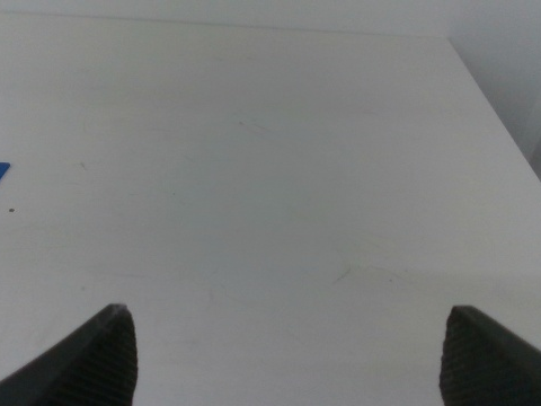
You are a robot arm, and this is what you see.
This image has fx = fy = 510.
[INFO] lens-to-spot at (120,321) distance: 10.7 centimeters
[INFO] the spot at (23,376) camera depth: 8.4 centimeters
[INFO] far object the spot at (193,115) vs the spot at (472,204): the spot at (193,115)
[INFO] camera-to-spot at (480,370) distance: 9.9 centimeters
